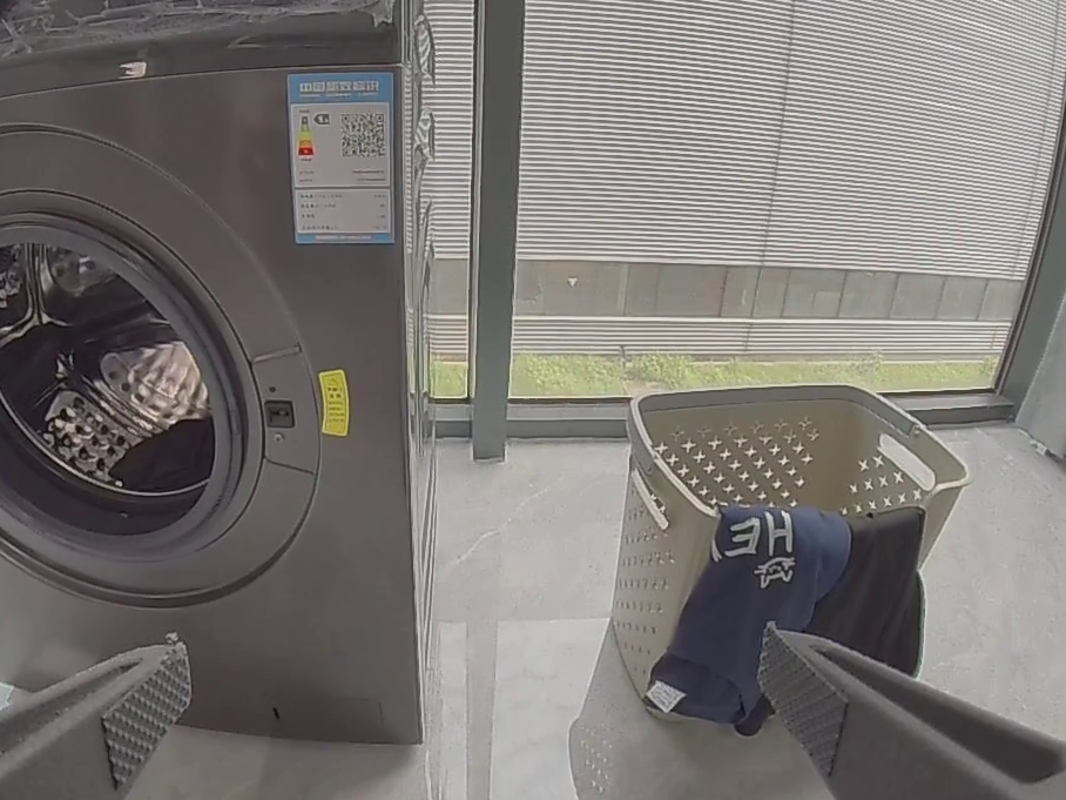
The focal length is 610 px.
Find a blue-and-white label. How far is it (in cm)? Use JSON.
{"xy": [341, 116], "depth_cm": 36.0}
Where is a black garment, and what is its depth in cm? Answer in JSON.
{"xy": [874, 611], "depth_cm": 54.5}
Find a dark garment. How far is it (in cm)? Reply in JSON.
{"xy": [780, 562], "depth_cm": 49.6}
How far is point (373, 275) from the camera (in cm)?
40.2
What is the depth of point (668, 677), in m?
0.549
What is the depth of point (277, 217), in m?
0.386
